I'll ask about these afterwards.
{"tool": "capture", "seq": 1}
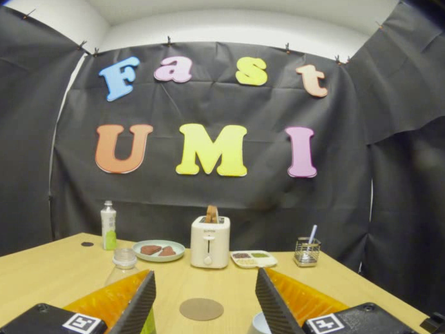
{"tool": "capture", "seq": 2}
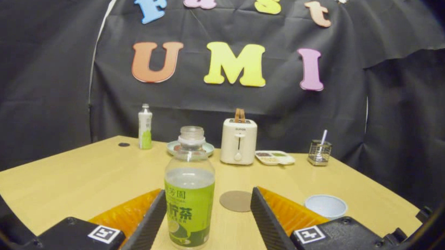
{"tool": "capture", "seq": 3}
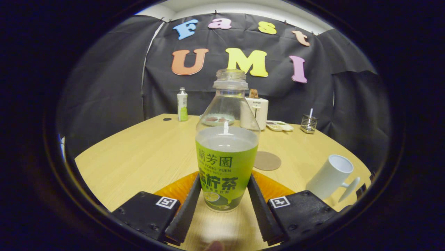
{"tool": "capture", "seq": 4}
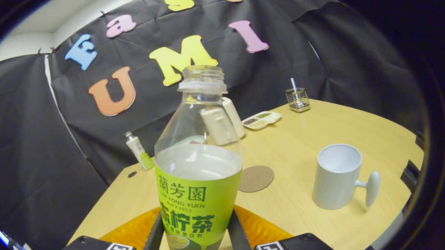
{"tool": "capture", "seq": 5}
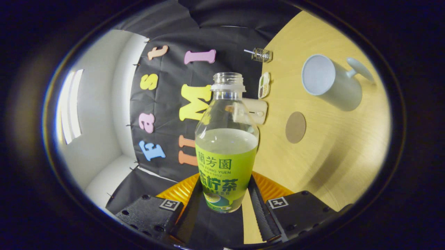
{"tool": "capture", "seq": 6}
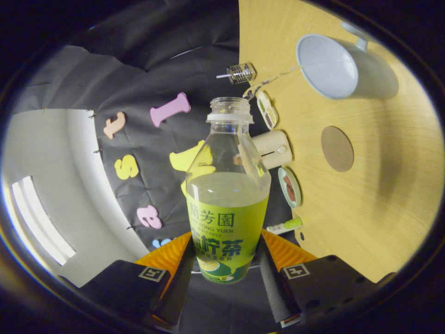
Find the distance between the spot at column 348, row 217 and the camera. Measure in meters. ~0.259 m.
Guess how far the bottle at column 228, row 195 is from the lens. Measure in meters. ~0.085 m.
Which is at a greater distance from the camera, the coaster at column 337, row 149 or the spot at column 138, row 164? The spot at column 138, row 164.
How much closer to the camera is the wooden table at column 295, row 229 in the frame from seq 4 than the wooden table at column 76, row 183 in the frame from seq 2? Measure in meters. 0.114 m.
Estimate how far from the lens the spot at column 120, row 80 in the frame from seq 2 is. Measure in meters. ~0.843 m.
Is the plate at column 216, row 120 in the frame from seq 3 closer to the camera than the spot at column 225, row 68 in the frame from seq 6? Yes.
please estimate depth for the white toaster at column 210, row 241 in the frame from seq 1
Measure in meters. ~0.583 m.
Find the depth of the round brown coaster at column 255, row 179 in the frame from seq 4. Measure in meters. ~0.337 m.
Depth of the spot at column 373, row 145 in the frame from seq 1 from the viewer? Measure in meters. ~0.958 m.
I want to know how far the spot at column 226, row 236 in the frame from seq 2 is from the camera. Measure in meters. ~0.228 m.
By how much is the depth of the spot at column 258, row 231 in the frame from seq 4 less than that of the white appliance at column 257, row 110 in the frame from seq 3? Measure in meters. 0.393 m.
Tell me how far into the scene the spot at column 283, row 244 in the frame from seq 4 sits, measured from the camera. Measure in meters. ~0.059 m.
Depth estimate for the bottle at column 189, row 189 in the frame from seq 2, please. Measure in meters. ~0.157 m.
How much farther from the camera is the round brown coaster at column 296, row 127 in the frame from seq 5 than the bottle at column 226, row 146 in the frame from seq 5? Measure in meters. ~0.236 m.
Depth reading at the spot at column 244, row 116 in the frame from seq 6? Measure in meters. ~0.095 m.
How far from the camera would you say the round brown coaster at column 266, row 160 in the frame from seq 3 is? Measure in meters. ~0.272 m.
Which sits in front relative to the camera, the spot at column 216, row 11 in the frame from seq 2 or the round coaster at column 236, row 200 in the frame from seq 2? The round coaster at column 236, row 200 in the frame from seq 2.
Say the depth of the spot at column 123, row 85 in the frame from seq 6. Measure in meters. ~0.788 m.
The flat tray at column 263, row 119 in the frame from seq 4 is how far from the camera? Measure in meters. ~0.689 m.
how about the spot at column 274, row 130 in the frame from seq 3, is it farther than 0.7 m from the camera No.
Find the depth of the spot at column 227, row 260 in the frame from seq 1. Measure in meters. ~0.591 m.
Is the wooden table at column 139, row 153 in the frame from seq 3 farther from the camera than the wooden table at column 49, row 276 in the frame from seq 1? No.
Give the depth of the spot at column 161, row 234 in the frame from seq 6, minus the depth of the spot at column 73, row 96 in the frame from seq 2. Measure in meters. 0.413 m.
